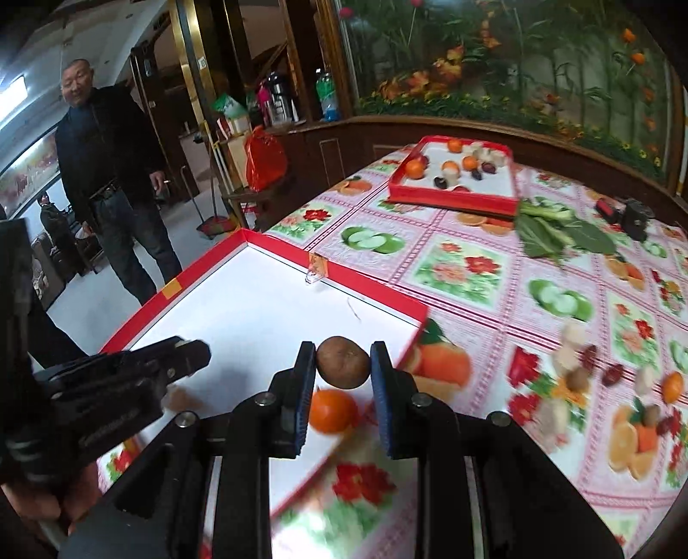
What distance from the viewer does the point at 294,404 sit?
3.02 inches

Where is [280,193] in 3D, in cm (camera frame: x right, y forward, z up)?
(-32.1, 132.1, 47.8)

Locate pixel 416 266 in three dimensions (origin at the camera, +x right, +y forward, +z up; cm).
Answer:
(8.2, 27.9, 1.9)

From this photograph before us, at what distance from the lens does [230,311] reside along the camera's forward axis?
260 millimetres

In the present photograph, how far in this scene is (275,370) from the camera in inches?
8.04

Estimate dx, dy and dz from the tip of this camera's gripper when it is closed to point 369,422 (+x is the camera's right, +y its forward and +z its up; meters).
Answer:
(0.019, 0.041, -0.062)

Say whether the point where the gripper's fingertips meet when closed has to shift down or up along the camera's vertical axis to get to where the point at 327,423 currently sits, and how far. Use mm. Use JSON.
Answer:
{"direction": "down", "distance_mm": 49}

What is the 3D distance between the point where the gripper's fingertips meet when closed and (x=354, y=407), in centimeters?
4.9

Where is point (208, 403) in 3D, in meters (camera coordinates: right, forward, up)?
(-0.111, 0.185, -0.100)

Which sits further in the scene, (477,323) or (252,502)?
(477,323)

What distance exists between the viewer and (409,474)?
13.7 centimetres

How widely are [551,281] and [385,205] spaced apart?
25.9 centimetres

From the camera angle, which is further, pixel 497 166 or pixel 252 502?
pixel 497 166

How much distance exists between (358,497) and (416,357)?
0.388 feet

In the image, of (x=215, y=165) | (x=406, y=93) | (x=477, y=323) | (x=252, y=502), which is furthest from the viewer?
(x=215, y=165)

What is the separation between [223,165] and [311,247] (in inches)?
72.18

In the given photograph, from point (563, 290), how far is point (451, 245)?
147mm

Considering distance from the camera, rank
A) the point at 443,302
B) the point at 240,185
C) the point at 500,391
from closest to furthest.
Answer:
1. the point at 500,391
2. the point at 443,302
3. the point at 240,185

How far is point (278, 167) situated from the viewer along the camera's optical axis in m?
1.327

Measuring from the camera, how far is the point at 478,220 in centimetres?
32.5

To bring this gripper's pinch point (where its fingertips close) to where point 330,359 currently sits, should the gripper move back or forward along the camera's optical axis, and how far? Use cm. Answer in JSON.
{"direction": "back", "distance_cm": 2.4}

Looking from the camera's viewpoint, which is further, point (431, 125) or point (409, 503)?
point (431, 125)

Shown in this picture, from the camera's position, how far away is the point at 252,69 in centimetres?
146.0

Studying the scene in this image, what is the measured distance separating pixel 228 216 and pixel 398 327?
7.417 feet

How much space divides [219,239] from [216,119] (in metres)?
0.975

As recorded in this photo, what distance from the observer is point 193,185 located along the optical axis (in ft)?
9.805

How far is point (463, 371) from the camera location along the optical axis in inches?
7.24
